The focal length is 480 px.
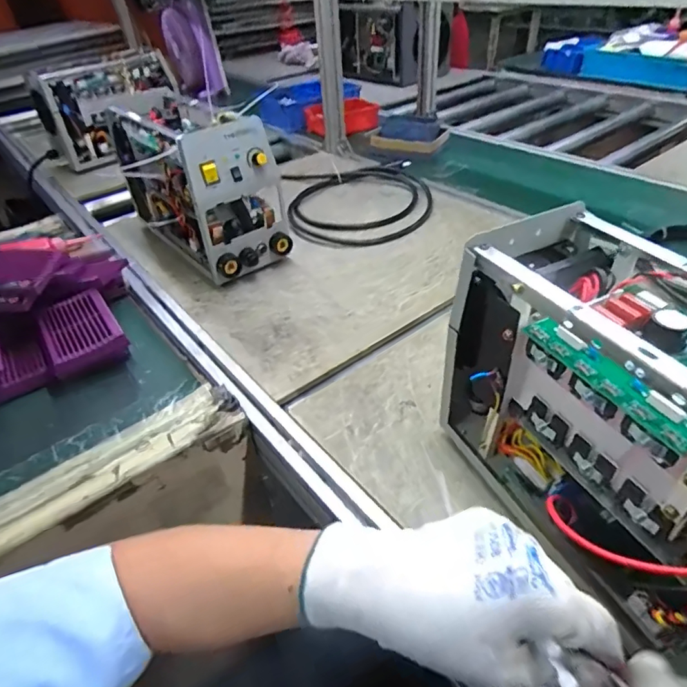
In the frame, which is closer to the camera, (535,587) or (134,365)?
(535,587)

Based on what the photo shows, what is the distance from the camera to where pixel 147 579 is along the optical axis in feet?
1.005

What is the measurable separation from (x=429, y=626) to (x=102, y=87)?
4.646 ft

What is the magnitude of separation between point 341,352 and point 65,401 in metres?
0.365

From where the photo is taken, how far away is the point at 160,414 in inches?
22.71

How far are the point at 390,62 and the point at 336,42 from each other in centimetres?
89.3

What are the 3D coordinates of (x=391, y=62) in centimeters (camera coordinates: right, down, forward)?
(18.7, -109.6, 187.6)

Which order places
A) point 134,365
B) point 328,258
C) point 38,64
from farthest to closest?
point 38,64 > point 328,258 > point 134,365

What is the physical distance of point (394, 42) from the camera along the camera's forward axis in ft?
5.855

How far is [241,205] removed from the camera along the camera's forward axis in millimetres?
814

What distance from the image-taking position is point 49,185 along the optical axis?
1.275 m

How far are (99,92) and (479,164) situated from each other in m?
0.964

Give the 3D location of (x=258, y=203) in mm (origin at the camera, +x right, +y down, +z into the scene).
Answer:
(-146, -240, 826)

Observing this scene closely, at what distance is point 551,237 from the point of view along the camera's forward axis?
0.443 metres

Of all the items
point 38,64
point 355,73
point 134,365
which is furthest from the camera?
point 355,73

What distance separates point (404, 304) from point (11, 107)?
1.998m

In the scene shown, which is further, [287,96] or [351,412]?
[287,96]

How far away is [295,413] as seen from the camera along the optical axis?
0.595 meters

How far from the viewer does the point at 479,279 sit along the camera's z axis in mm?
423

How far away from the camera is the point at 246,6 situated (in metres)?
2.033

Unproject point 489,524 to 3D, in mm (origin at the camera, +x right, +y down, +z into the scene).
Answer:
(77, 95, 253)

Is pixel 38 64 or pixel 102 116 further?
pixel 38 64

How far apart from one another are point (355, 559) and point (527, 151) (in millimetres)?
1211
